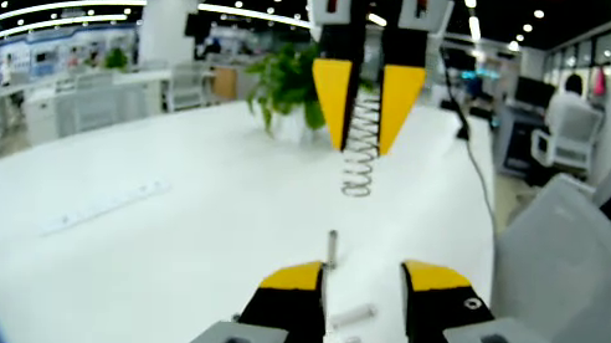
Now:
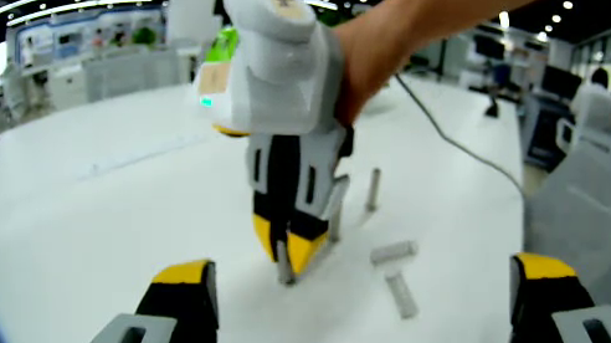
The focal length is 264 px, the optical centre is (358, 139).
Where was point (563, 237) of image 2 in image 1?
[531, 285]
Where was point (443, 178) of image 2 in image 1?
[408, 223]
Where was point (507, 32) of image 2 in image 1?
[478, 44]
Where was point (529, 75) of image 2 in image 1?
[502, 85]
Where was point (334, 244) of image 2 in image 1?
hidden
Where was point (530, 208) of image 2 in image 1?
[500, 251]
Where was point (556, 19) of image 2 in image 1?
[528, 28]
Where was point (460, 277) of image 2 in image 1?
hidden
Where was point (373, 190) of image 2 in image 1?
[331, 252]
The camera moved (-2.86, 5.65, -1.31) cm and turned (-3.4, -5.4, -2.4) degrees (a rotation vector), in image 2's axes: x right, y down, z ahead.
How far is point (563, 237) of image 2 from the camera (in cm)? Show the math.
In image 1: (531, 285)
Lens distortion: too large to triangulate
Depth by eye ≈ 25.4 cm
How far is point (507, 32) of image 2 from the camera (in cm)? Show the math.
In image 1: (478, 44)
Lens distortion: too large to triangulate
Depth by eye ≈ 513.9 cm
